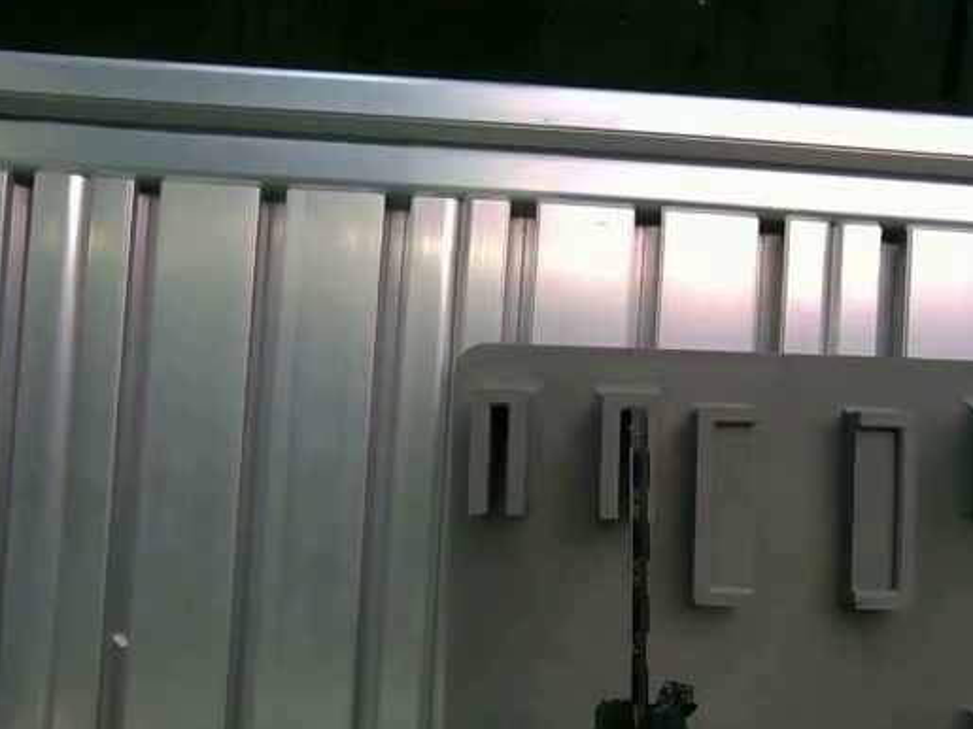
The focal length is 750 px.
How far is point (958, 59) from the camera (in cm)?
104.5
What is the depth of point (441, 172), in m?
0.234
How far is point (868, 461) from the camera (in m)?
0.220
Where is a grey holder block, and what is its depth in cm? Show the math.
Pixel: (877, 435)
Edge pixels: (876, 609), (881, 411)
Size in the image = sqrt((881 - 876)^2 + (609 - 411)^2) = 198 px
Physical size: about 5.8 cm
Distance = focal length * physical size / size in the image = 750 * 5.8 / 198 = 22.0 cm
